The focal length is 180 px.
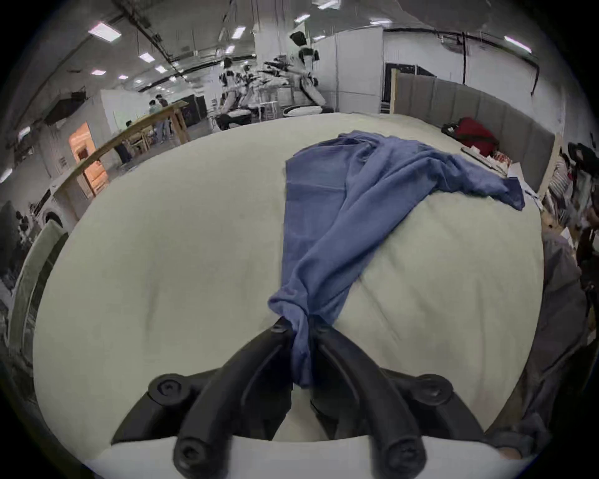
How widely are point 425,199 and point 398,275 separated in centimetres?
14.1

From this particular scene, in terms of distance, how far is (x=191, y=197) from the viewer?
0.863ft

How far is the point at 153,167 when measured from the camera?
20.03 inches

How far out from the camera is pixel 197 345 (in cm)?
10.7

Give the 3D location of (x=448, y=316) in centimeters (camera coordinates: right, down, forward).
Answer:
(12.1, 6.3, 10.2)

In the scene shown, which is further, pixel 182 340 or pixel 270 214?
pixel 270 214

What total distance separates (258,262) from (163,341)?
11.5 cm

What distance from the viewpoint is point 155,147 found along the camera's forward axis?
3899 millimetres

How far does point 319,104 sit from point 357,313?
2.761 metres

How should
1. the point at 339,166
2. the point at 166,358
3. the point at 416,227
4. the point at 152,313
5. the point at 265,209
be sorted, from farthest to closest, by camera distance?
the point at 339,166, the point at 265,209, the point at 416,227, the point at 152,313, the point at 166,358

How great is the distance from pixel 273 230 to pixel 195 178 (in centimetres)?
27.0

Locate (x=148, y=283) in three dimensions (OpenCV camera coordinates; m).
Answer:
(-0.169, 0.049, 0.148)

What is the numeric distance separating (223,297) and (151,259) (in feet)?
0.431

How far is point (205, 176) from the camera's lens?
0.316 metres

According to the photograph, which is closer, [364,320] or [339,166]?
[364,320]

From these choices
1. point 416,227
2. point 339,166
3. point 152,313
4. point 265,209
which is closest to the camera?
point 152,313

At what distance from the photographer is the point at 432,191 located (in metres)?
0.215

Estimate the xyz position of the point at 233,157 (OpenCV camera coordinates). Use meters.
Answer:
(-0.157, -0.194, 0.372)

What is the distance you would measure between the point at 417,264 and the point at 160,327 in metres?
0.242

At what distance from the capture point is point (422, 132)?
552 millimetres

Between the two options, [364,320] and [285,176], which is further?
[285,176]

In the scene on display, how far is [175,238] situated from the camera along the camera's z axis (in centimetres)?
19.4

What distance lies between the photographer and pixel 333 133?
0.454 m
